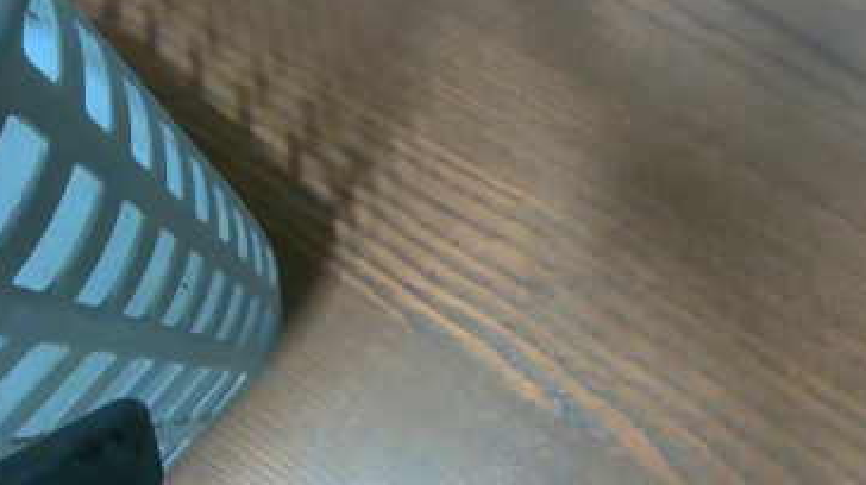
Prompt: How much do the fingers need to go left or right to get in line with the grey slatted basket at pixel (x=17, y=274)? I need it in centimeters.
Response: left 9.8 cm

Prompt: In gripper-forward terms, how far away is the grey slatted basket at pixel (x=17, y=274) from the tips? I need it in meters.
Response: ~0.055 m

